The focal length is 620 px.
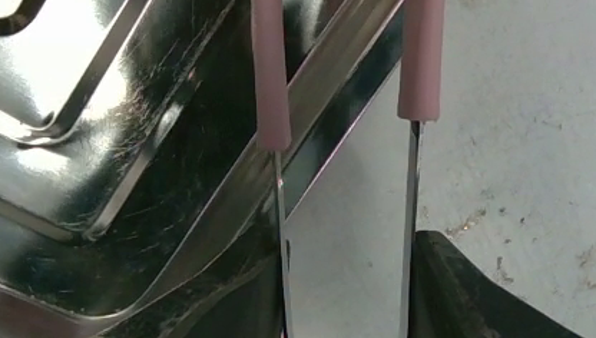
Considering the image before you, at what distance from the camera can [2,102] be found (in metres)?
0.17

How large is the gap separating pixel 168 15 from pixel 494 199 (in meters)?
0.12

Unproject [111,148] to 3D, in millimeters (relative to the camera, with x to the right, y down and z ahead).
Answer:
(-52, -6, 181)

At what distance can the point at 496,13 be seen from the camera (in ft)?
0.59

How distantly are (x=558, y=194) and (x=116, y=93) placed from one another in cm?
14.4

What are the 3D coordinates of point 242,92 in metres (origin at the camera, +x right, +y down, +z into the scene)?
(-0.015, -0.022, 0.179)

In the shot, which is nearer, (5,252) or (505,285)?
(5,252)

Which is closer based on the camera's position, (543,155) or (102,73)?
(102,73)

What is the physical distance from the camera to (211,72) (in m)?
0.18

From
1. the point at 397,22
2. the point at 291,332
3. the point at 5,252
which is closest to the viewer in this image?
the point at 397,22

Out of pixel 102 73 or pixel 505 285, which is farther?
pixel 505 285

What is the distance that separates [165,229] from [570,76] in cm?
13.5

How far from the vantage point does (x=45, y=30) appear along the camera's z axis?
16.7cm

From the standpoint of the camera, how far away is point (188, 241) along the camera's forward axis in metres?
0.19

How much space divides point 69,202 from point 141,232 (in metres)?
0.02

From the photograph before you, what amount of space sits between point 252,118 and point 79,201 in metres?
0.06

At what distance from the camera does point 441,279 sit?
0.10m

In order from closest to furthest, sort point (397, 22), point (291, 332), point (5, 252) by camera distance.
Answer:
point (397, 22) → point (5, 252) → point (291, 332)

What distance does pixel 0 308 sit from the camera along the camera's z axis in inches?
7.50

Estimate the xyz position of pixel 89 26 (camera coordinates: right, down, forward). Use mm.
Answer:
(-54, -37, 168)

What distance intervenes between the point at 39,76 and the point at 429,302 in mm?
122

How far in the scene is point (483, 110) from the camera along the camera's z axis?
7.49 inches

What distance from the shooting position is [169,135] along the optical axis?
18.1cm
